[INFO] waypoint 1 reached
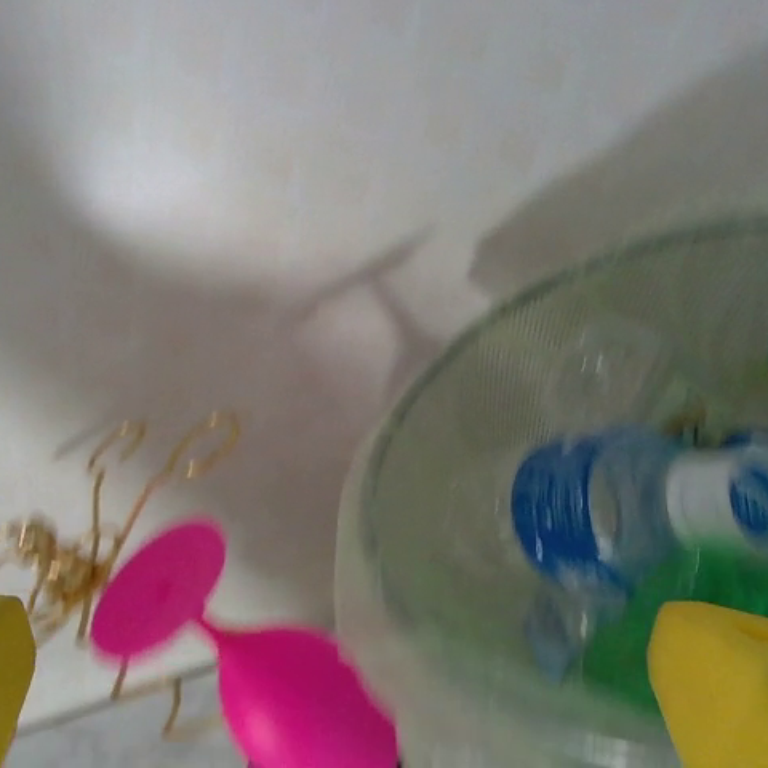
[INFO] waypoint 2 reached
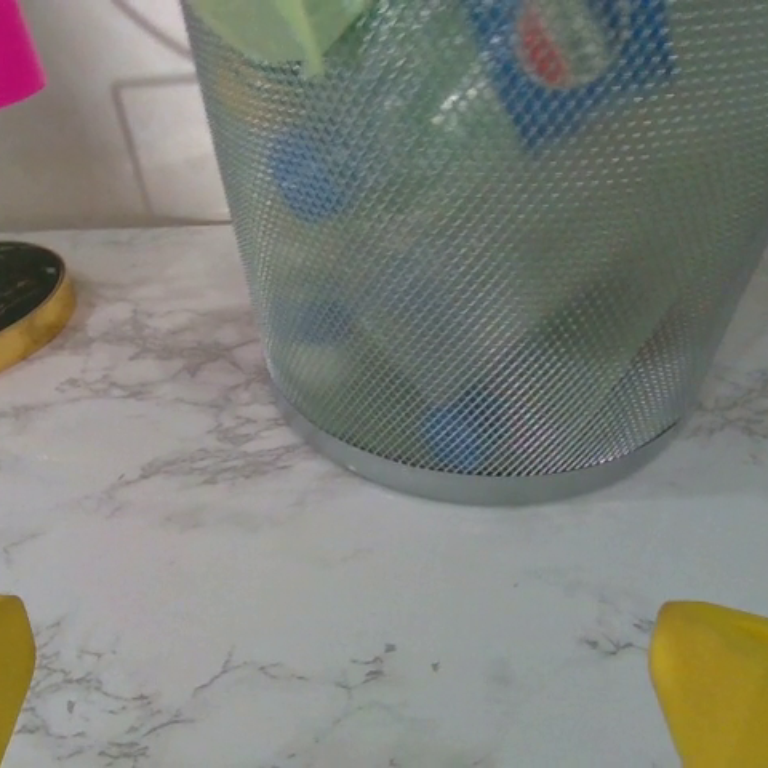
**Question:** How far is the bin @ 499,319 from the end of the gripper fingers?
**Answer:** 12.7 cm.

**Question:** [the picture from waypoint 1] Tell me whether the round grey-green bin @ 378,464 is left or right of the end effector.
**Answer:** Right.

